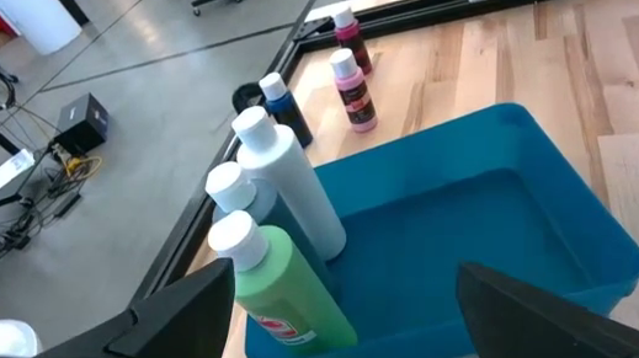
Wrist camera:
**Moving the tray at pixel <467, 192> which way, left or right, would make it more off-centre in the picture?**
right

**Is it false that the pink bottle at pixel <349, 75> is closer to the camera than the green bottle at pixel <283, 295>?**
yes

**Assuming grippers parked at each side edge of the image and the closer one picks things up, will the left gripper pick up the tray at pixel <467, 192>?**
no

